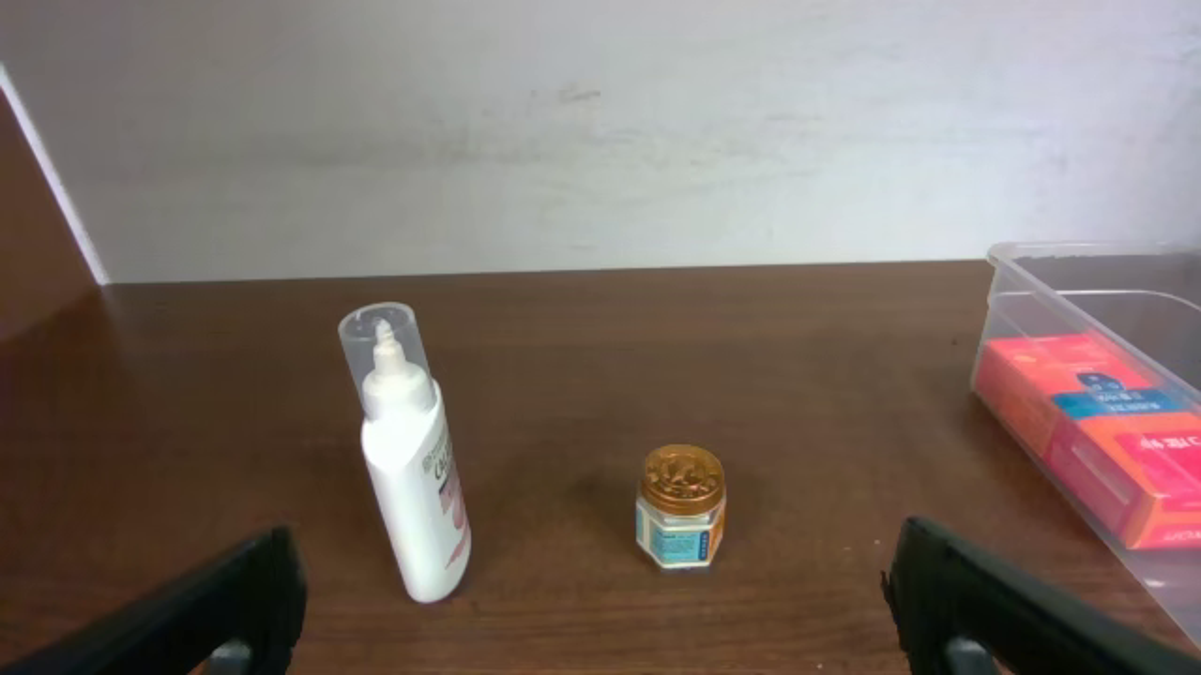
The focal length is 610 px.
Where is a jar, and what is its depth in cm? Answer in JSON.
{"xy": [682, 490], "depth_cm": 28.1}
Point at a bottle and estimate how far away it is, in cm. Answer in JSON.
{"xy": [406, 437], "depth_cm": 24.0}
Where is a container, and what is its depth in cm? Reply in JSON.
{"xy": [1085, 374], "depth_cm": 31.7}
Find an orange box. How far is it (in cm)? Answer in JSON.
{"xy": [1111, 432], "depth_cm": 29.8}
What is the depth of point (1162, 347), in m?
0.410
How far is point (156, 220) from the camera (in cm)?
61.3
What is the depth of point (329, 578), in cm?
30.5
